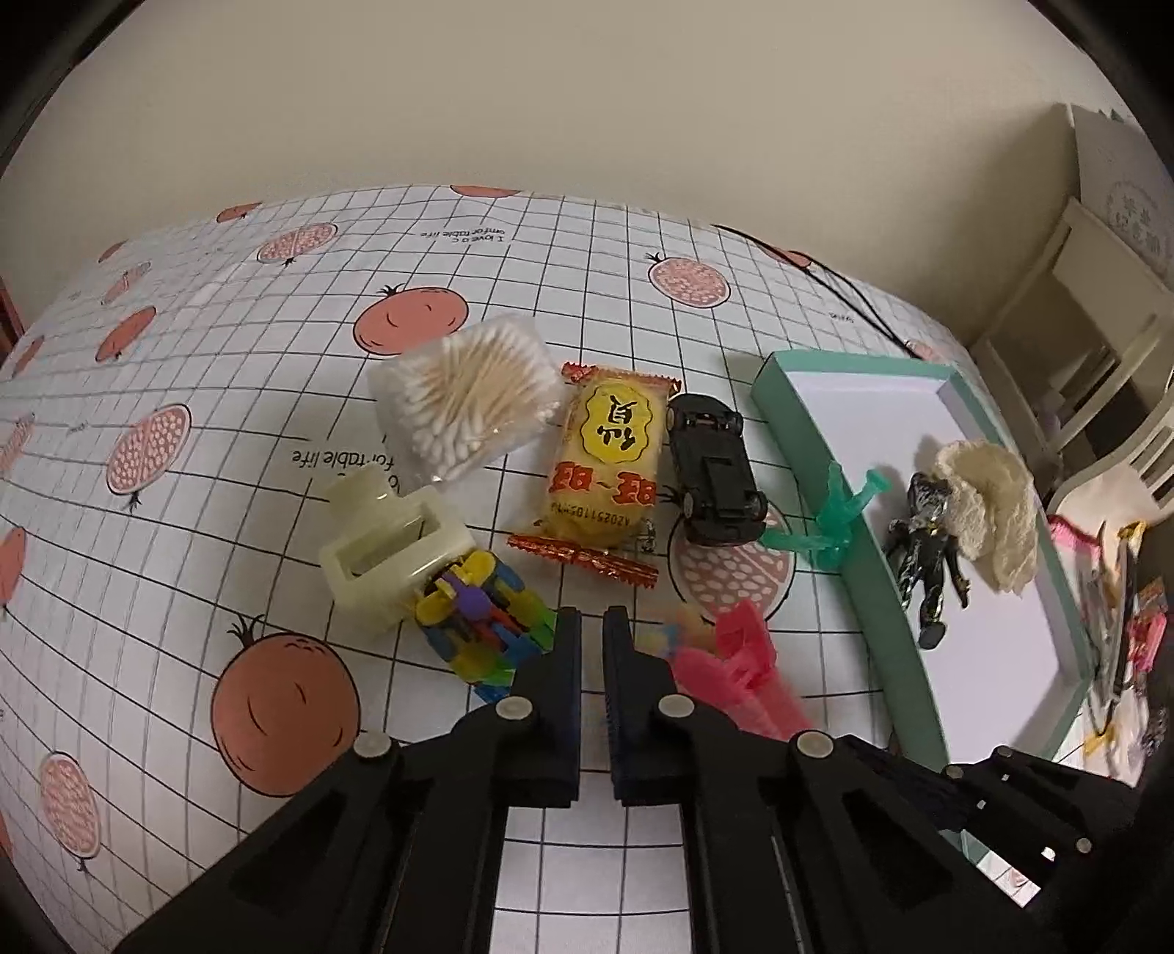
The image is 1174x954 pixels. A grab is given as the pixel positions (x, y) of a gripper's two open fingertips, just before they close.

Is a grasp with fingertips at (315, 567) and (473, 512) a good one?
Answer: Yes

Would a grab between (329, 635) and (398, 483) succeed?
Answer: Yes

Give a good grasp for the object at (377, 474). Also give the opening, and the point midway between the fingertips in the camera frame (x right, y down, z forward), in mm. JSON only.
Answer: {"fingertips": [[341, 652], [493, 528]], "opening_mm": 75, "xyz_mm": [-60, 30, 153]}

